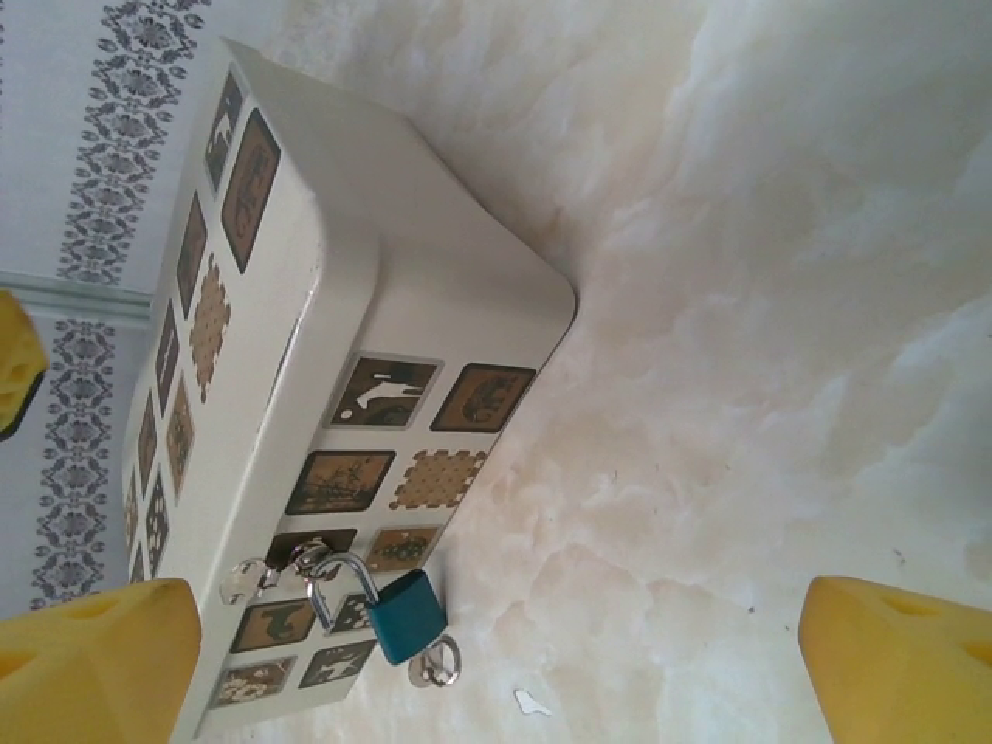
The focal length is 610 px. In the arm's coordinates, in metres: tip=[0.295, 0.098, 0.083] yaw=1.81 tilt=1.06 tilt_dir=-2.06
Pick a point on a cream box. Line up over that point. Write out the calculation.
Cream box: pixel (334, 295)
Where the gripper would land: (757, 566)
Offset right in the picture: about -0.052 m
Offset up in the picture: about 0.062 m
Picture right, in the arm's axes = (cos(yaw), sin(yaw)) = (cos(1.81), sin(1.81)) = (-0.237, 0.972)
Picture up, in the arm's axes = (-sin(yaw), cos(yaw)) = (-0.972, -0.237)
Move = offset right * picture right + offset up * picture up = -0.052 * (-0.237, 0.972) + 0.062 * (-0.972, -0.237) = (-0.048, -0.065) m
Target = tip + move = (0.295, 0.098) + (-0.048, -0.065) = (0.247, 0.033) m
Length of the move = sqrt((-0.048)^2 + (-0.065)^2) = 0.081 m
Lined up before the move (within 0.02 m)? 0.081 >= 0.02, so no
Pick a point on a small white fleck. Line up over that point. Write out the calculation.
Small white fleck: pixel (533, 704)
Where the gripper would land: (757, 566)
Offset right in the picture: about -0.078 m
Offset up in the picture: about -0.050 m
Picture right, in the arm's axes = (cos(yaw), sin(yaw)) = (cos(1.81), sin(1.81)) = (-0.237, 0.972)
Picture up, in the arm's axes = (-sin(yaw), cos(yaw)) = (-0.972, -0.237)
Move = offset right * picture right + offset up * picture up = -0.078 * (-0.237, 0.972) + (-0.050) * (-0.972, -0.237) = (0.067, -0.064) m
Target = tip + move = (0.295, 0.098) + (0.067, -0.064) = (0.362, 0.034) m
Length of the move = sqrt(0.067^2 + (-0.064)^2) = 0.093 m
Lined up before the move (within 0.02 m)? 0.093 >= 0.02, so no
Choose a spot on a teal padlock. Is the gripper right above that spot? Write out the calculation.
Teal padlock: pixel (411, 616)
Where the gripper would land: (757, 566)
Offset right in the picture: about -0.122 m
Offset up in the picture: about -0.028 m
Picture right, in the arm's axes = (cos(yaw), sin(yaw)) = (cos(1.81), sin(1.81)) = (-0.237, 0.972)
Picture up, in the arm's axes = (-sin(yaw), cos(yaw)) = (-0.972, -0.237)
Move = offset right * picture right + offset up * picture up = -0.122 * (-0.237, 0.972) + (-0.028) * (-0.972, -0.237) = (0.056, -0.112) m
Target = tip + move = (0.295, 0.098) + (0.056, -0.112) = (0.351, -0.014) m
Length of the move = sqrt(0.056^2 + (-0.112)^2) = 0.125 m
Lined up (within 0.02 m)? 0.125 >= 0.02, so no
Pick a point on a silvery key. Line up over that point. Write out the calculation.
Silvery key: pixel (437, 668)
Where the gripper would land: (757, 566)
Offset right in the picture: about -0.132 m
Offset up in the picture: about -0.051 m
Picture right, in the arm's axes = (cos(yaw), sin(yaw)) = (cos(1.81), sin(1.81)) = (-0.237, 0.972)
Picture up, in the arm's axes = (-sin(yaw), cos(yaw)) = (-0.972, -0.237)
Move = offset right * picture right + offset up * picture up = -0.132 * (-0.237, 0.972) + (-0.051) * (-0.972, -0.237) = (0.081, -0.116) m
Target = tip + move = (0.295, 0.098) + (0.081, -0.116) = (0.376, -0.018) m
Length of the move = sqrt(0.081^2 + (-0.116)^2) = 0.141 m
Lined up before the move (within 0.02 m)? 0.141 >= 0.02, so no
